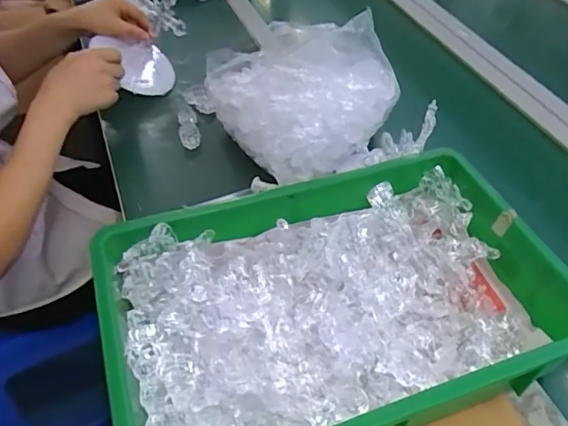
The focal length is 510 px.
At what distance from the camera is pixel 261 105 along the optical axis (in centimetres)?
65.0

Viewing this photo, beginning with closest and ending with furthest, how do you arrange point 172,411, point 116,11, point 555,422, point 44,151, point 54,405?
point 172,411
point 555,422
point 44,151
point 116,11
point 54,405

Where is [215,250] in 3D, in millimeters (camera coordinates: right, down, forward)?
(-74, 41, 551)

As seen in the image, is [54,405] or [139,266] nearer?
[139,266]

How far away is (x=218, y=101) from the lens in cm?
72.7

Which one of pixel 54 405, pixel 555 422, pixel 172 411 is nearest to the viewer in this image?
pixel 172 411

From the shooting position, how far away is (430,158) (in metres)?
0.573

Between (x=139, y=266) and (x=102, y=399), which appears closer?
(x=139, y=266)

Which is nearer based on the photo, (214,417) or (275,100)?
(214,417)

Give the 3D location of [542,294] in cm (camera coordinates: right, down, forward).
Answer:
(26.4, 8.3, 49.8)

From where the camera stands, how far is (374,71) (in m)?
0.651

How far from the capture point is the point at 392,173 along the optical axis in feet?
1.877

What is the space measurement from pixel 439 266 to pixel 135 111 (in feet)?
1.735

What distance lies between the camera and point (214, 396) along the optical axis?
419 millimetres

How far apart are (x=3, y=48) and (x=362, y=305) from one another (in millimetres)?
723

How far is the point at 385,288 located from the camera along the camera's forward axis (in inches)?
19.80

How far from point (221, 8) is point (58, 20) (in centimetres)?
32.7

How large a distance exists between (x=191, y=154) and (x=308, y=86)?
0.703 ft

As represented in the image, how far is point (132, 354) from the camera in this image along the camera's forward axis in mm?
422

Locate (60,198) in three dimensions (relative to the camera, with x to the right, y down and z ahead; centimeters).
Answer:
(-36.2, -2.2, 85.0)

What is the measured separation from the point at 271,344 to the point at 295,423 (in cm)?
7.1

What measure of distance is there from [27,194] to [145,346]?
0.984 ft

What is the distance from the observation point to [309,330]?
0.476 meters
